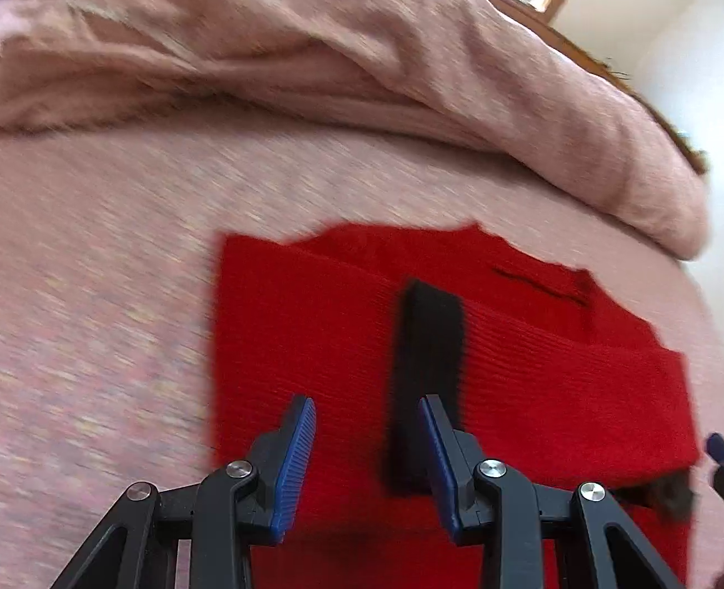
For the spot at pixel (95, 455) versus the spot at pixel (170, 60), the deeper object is the spot at pixel (170, 60).
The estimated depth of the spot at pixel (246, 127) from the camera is 25.7 centimeters.
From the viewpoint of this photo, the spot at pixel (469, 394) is 16.3 centimeters away.
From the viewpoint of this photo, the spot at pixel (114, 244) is 17.1 centimeters away.
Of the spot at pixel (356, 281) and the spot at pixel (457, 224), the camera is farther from the spot at pixel (457, 224).
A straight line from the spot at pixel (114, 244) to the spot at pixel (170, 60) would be 16.0 centimeters long.
